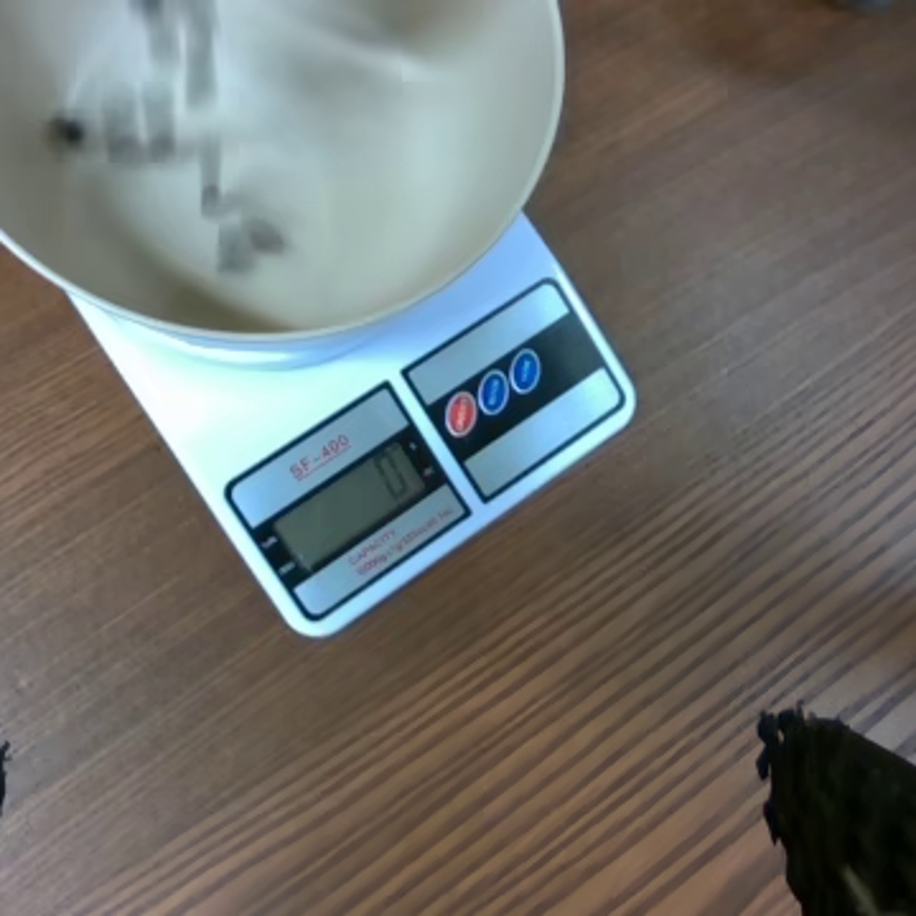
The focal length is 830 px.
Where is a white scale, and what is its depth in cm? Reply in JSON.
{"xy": [360, 456], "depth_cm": 28.3}
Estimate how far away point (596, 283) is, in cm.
32.7
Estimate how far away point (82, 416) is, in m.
0.290
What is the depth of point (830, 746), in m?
0.089
